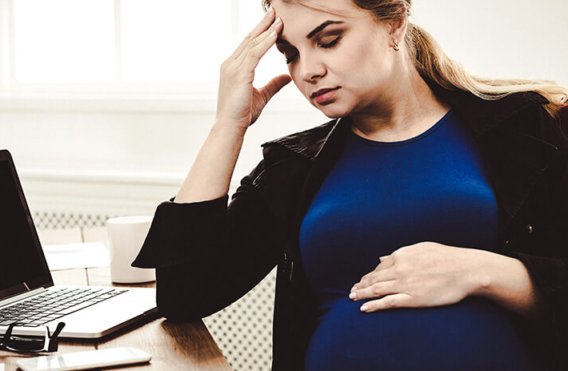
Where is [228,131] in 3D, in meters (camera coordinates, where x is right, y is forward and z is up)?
(-0.10, 1.39, 0.09)

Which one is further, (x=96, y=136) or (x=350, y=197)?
(x=96, y=136)

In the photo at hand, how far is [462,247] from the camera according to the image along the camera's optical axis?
1.22m

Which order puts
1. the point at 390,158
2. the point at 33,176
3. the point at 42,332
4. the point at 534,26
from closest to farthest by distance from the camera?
the point at 42,332
the point at 390,158
the point at 534,26
the point at 33,176

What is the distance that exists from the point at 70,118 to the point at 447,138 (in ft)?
5.96

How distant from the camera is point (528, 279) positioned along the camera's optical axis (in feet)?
3.75

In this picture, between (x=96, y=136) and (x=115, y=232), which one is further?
(x=96, y=136)

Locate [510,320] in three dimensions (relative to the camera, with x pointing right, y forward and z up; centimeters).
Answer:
(33, 117, -20)

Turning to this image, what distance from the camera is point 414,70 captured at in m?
1.41

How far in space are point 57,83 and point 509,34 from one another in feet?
5.83

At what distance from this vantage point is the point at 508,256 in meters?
1.19

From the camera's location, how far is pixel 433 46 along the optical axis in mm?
1429

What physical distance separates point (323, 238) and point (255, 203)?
192 millimetres

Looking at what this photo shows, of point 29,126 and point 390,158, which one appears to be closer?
point 390,158

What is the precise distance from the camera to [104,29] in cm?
308

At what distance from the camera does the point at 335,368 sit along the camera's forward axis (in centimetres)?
117

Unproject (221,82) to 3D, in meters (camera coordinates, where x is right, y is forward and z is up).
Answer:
(-0.11, 1.44, 0.18)

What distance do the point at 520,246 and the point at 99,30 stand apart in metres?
2.24

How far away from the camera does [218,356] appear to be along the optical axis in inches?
40.7

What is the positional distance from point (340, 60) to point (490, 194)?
314 millimetres

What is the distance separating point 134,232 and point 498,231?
63 cm

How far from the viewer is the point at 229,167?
53.7 inches

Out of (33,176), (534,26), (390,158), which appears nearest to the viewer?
(390,158)
